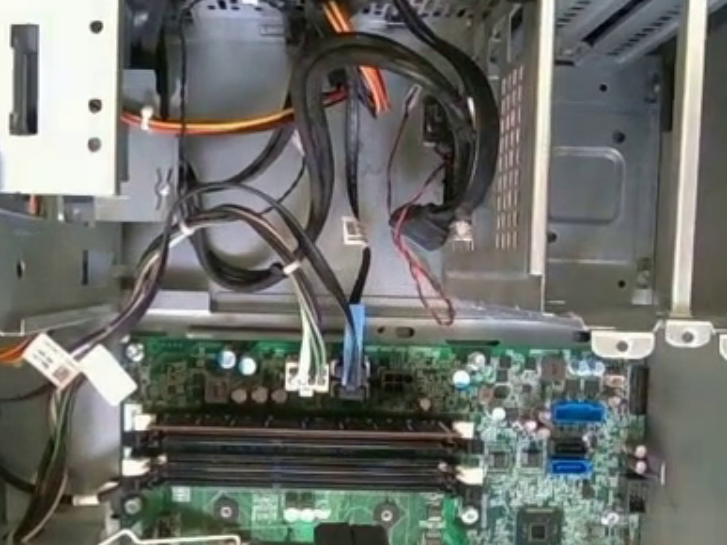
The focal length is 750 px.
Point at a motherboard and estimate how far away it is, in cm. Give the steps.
Pixel: (493, 455)
Endpoints: (135, 478), (645, 487)
Size in the image = sqrt((645 - 135)^2 + (487 - 478)^2) = 510 px
Real size ≈ 23.1 cm
Depth = focal length * real size / size in the image = 750 * 23.1 / 510 = 34.0 cm
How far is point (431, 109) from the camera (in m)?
0.32
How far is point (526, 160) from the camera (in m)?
0.22
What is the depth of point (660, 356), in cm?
33.7
